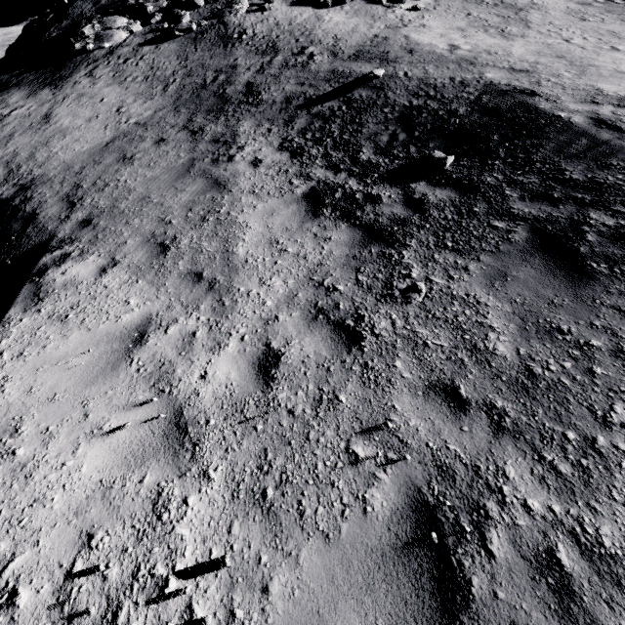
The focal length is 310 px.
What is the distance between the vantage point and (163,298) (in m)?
4.92

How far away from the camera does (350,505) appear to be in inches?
100

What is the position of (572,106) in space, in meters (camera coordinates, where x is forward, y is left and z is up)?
(6.85, -5.71, 4.51)

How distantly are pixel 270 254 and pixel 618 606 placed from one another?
16.6 ft

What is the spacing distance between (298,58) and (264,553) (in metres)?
15.2

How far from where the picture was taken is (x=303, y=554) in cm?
236

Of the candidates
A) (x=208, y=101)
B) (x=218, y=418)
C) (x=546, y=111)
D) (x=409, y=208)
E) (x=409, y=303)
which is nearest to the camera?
(x=218, y=418)

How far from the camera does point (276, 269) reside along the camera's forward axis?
16.4ft

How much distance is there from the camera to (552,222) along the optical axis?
4.61 meters

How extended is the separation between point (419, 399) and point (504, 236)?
121 inches

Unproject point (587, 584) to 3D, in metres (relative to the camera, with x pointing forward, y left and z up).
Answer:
(2.01, -1.77, -1.75)

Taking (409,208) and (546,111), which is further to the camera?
(546,111)

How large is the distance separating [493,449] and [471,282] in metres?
2.19

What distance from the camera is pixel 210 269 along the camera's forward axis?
5211 millimetres

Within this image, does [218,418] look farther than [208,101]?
No

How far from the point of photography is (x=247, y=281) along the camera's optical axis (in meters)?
4.85

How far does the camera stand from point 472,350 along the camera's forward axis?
3.39m

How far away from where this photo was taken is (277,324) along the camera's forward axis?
165 inches

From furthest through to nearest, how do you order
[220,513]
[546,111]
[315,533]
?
[546,111] > [220,513] > [315,533]

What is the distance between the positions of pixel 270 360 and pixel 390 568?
88.7 inches

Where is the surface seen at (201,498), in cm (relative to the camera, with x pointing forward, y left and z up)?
(272, 96, -162)

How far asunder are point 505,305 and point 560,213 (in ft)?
7.31

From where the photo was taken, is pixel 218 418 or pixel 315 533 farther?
pixel 218 418
